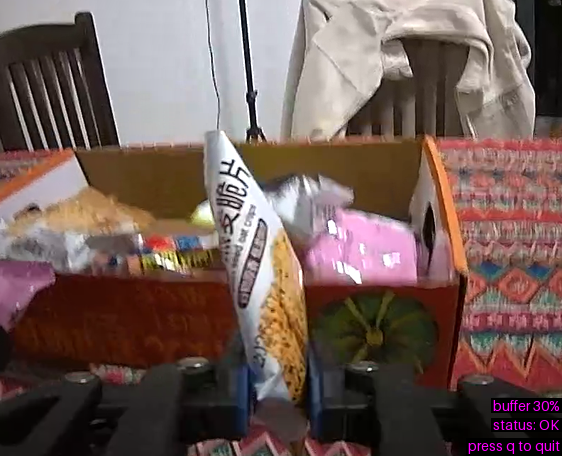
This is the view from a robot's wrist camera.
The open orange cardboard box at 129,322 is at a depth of 9.9 inches.
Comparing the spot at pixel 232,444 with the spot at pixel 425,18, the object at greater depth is the spot at pixel 425,18.
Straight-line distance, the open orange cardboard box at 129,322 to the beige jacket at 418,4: 41.5 inches.
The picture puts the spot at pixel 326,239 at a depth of 10.7 inches.
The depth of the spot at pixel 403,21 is 42.7 inches.
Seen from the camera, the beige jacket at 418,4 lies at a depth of 42.1 inches.
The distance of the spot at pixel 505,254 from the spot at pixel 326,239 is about 6.8 inches.
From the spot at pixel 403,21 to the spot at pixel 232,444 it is 41.8 inches.
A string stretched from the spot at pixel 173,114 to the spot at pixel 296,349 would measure 63.9 inches.
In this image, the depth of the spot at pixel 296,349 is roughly 4.4 inches.
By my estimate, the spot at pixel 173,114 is 64.9 inches from the camera.
